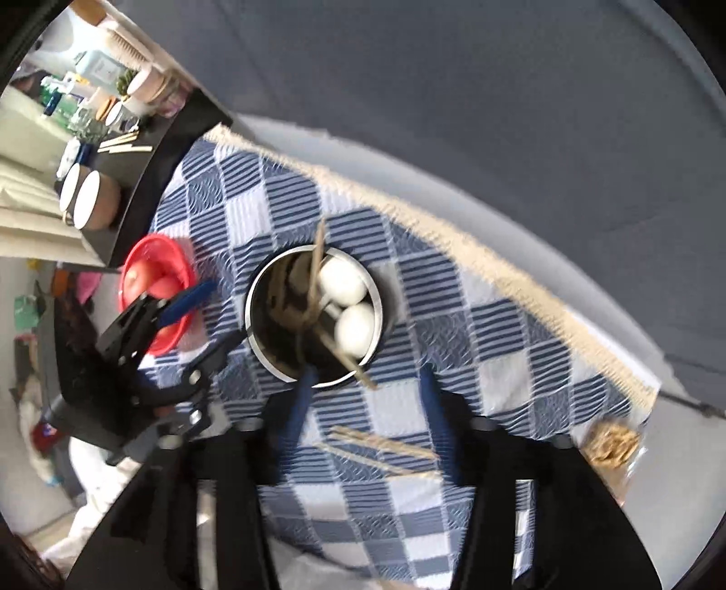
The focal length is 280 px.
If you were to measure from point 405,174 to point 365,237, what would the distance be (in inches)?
3.91

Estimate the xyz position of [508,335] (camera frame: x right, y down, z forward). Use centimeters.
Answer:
(18.7, 4.3, 32.0)

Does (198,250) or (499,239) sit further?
(198,250)

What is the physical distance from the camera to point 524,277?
1.037 feet

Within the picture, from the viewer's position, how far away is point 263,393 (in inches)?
14.11

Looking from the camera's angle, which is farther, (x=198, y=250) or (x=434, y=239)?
(x=198, y=250)

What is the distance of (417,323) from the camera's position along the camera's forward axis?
334mm

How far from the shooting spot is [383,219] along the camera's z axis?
0.34 m

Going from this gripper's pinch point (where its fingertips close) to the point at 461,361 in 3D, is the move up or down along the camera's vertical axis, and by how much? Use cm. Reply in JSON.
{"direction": "down", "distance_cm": 3.8}

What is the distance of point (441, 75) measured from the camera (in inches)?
5.63

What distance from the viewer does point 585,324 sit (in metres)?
0.30

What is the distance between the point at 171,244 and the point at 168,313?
17.6 centimetres

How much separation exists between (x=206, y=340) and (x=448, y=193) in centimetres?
39.5

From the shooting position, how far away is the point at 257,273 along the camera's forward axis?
191 mm

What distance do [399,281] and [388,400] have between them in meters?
0.15

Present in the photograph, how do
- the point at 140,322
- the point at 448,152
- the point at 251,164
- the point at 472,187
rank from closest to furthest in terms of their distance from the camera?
the point at 140,322, the point at 448,152, the point at 472,187, the point at 251,164

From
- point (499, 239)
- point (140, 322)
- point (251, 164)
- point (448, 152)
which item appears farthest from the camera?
point (251, 164)

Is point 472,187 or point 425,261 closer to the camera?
point 472,187

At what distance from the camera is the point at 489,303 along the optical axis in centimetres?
32.3

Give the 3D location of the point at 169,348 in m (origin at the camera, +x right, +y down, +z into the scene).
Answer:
(-0.268, 0.065, 0.316)

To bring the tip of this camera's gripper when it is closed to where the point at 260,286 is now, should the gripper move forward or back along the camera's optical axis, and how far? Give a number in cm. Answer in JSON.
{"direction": "forward", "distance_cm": 6.6}

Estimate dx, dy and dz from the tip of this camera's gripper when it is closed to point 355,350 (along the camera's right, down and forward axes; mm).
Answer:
(-6, -3, 59)

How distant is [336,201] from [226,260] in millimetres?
176

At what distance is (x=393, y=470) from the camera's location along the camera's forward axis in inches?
13.33

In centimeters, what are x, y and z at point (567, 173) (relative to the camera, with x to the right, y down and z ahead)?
(16.3, -10.2, 15.9)

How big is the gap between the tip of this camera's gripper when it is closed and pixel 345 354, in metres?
0.06

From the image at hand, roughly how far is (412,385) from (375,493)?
18.3cm
